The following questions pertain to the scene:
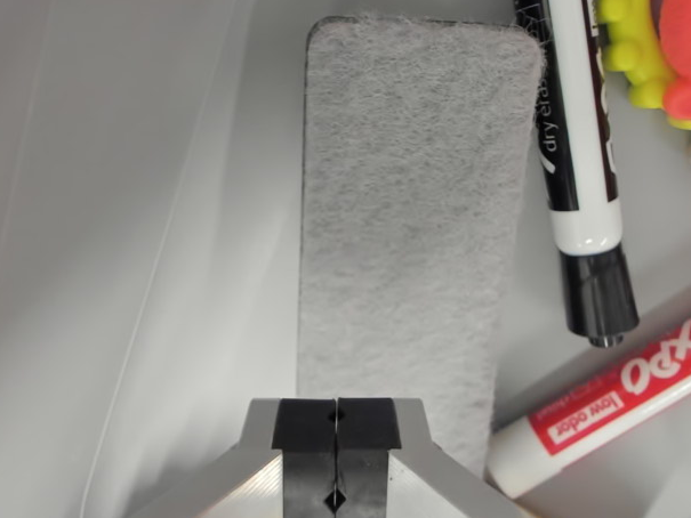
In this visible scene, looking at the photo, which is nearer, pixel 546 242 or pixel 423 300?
pixel 423 300

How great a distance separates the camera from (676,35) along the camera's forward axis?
0.130 meters

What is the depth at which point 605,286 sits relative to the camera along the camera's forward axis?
152mm

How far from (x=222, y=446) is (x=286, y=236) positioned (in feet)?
0.247

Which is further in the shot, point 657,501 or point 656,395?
point 657,501

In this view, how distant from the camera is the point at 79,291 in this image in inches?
6.96

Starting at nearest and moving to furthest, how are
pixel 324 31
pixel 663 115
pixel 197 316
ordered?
pixel 324 31 < pixel 663 115 < pixel 197 316

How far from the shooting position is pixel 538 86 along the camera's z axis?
0.127 meters

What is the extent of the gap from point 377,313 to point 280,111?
61mm

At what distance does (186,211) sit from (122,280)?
0.097 feet

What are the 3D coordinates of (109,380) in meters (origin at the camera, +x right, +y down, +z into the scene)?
(-0.074, 0.038, 0.184)

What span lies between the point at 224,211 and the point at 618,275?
10.9 cm

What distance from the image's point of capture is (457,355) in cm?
14.5

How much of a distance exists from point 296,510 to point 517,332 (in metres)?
0.097

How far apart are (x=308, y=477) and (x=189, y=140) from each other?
3.97 inches

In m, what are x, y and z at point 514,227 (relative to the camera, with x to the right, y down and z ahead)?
(0.040, -0.007, 0.136)

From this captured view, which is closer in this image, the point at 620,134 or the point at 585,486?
the point at 620,134

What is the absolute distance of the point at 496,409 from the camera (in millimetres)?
181

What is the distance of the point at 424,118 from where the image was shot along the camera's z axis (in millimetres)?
128

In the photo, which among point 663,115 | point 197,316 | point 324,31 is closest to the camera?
point 324,31

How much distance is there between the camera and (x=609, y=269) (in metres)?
0.150

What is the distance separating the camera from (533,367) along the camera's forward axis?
17.7 centimetres

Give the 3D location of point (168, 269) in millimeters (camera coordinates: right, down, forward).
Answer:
(-52, 3, 173)
